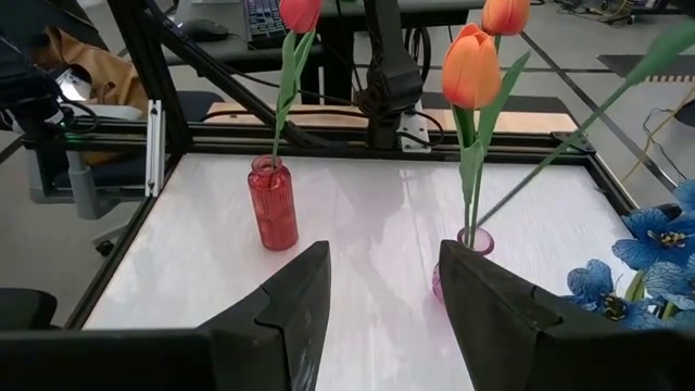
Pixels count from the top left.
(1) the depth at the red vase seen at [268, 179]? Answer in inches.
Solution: Around 16.2 inches.
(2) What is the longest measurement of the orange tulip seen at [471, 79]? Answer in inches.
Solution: Approximately 1.8 inches.
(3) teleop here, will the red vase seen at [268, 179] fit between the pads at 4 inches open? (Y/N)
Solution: Y
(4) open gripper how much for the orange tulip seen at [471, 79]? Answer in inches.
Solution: I'd say 1.2 inches.
